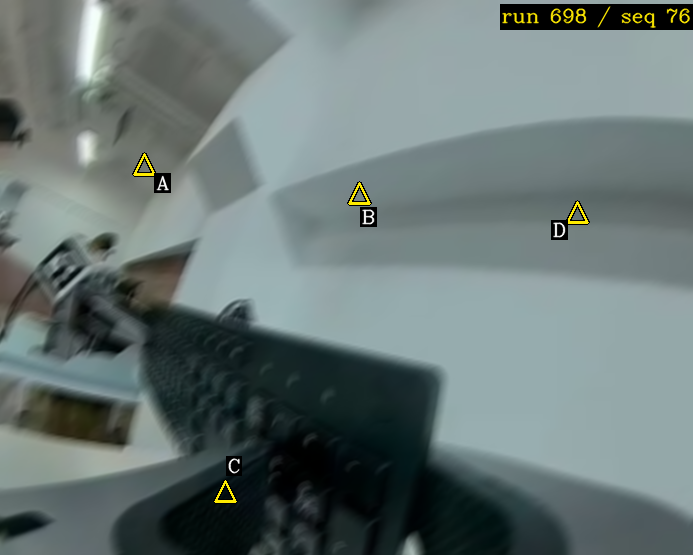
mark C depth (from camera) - 2 inches.
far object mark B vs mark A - Mark A.
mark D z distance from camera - 15 inches.
